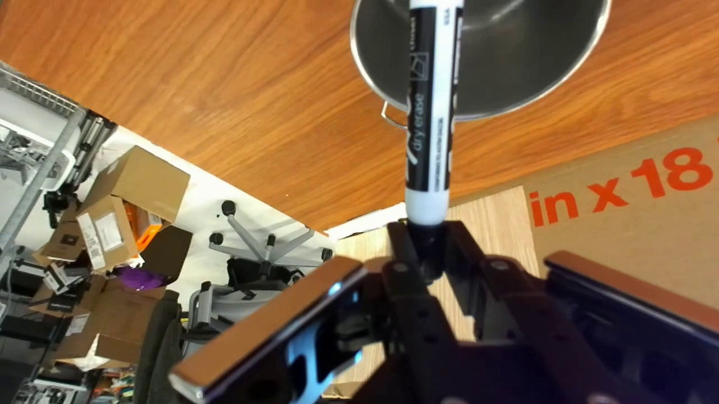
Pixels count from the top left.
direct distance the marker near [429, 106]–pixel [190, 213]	219.9cm.
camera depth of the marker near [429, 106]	13.6cm.
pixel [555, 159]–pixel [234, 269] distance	237.6cm.
